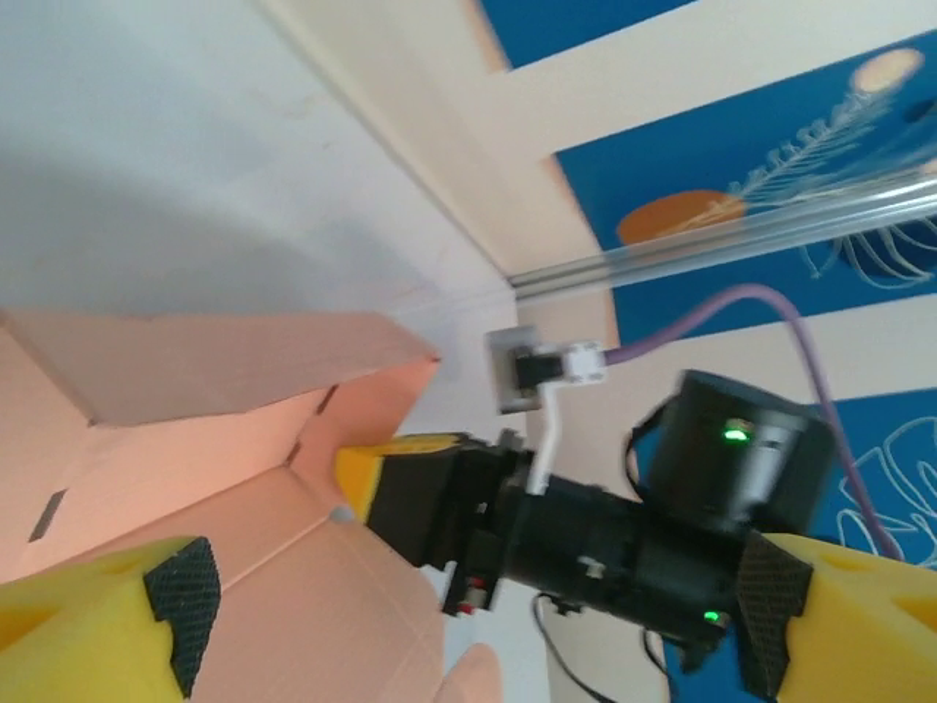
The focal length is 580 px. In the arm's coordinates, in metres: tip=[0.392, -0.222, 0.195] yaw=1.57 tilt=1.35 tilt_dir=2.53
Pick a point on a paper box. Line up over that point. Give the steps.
Paper box: at (92, 462)
Where the gripper would land: left of the image
Gap right in the image ≈ 0.026 m
Gap up in the image ≈ 0.040 m
Image right, in the arm's axes = (cos(yaw), sin(yaw)) = (cos(1.57), sin(1.57)) = (0.001, 1.000)
Image up, in the arm's axes = (-sin(yaw), cos(yaw)) = (-1.000, 0.001)
Move = gap right × image right + gap up × image up = 0.026 × (0.001, 1.000) + 0.040 × (-1.000, 0.001) = (-0.040, 0.026) m
Goal = tip + move = (0.392, -0.222) + (-0.040, 0.026) = (0.352, -0.196) m
Length of the move = √((-0.040)² + 0.026²) = 0.048 m
Lined up to begin with (within 0.02 m)? 0.048 ≥ 0.02, so no
